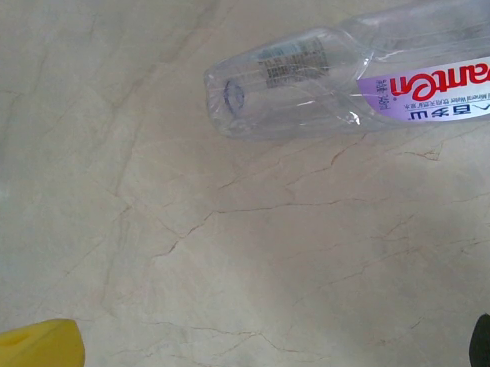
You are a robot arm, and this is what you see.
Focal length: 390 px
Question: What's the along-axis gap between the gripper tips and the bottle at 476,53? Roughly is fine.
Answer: Approximately 9 cm.

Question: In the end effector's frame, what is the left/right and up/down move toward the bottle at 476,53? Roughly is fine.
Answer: In the gripper's own frame, pointing the fingers straight at the bottle at 476,53 calls for a shift of 8 cm to the right and 5 cm up.

